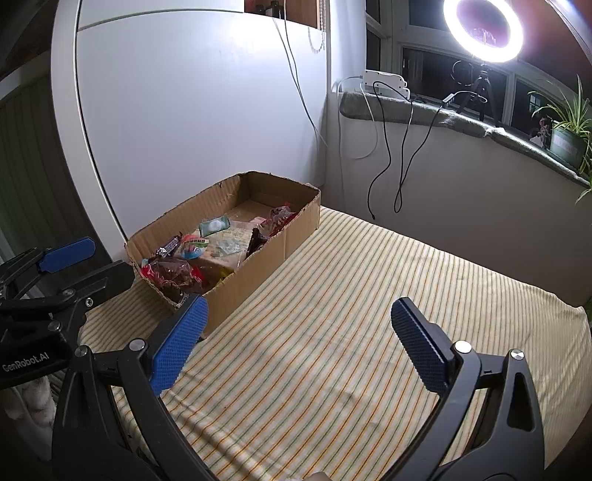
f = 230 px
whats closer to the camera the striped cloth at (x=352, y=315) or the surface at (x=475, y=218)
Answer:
The striped cloth at (x=352, y=315) sits closer.
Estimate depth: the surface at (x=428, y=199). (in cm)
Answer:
Close to 55.7cm.
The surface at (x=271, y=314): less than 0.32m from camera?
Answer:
Yes
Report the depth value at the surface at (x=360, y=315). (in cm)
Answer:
The camera is 23.6cm from the surface at (x=360, y=315).
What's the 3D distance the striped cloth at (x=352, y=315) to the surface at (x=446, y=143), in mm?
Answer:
Just about 497mm.
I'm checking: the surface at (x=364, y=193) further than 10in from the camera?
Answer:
Yes
